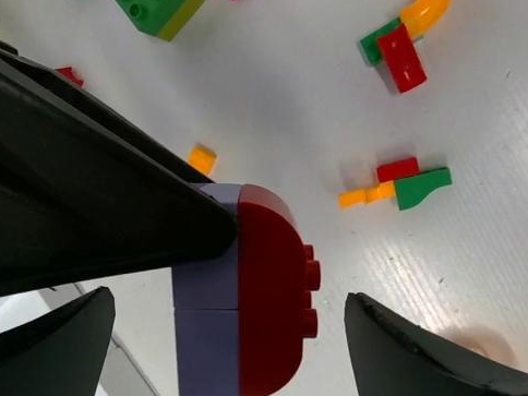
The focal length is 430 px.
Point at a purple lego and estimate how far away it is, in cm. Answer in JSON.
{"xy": [206, 334], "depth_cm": 12.6}
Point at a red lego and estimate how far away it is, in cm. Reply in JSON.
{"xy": [397, 48], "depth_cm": 23.2}
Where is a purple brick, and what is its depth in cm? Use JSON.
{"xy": [204, 285], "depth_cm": 12.1}
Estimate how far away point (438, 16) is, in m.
0.228
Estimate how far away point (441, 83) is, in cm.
24.9
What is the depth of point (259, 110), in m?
0.290
